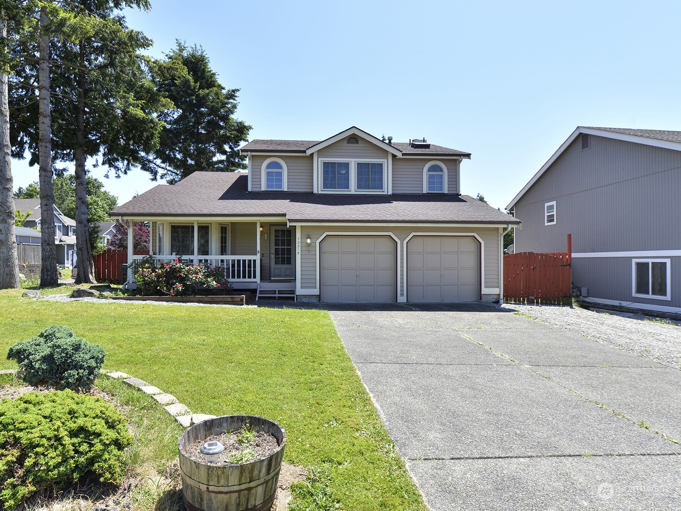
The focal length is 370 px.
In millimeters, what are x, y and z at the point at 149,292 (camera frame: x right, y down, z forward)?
(-5972, 1165, 11578)

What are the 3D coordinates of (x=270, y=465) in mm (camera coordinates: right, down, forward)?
(-422, 1264, 2232)

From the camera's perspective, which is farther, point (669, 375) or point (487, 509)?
point (669, 375)

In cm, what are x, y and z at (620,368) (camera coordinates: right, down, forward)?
(436, 176, 575)

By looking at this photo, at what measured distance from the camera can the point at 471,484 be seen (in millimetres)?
2766

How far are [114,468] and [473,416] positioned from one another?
3239 mm

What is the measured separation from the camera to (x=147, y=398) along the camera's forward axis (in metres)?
3.81

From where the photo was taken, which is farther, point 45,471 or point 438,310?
point 438,310

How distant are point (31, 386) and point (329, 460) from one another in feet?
10.8

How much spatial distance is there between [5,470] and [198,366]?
2.86 metres

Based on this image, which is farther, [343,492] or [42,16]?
[42,16]

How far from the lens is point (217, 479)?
2.12 metres

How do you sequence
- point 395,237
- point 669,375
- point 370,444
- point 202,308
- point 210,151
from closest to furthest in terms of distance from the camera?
1. point 370,444
2. point 669,375
3. point 202,308
4. point 395,237
5. point 210,151

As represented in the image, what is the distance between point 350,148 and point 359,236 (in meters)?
4.19

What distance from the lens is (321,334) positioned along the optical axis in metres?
7.26

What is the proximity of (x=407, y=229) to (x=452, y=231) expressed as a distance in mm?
1608

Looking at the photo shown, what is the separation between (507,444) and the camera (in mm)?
3324

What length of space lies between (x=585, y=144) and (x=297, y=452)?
58.1ft

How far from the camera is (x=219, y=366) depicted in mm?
5082

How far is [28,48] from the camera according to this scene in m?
14.4

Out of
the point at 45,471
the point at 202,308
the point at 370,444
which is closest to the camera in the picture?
the point at 45,471

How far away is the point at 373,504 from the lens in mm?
2475

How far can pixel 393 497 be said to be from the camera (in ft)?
8.41
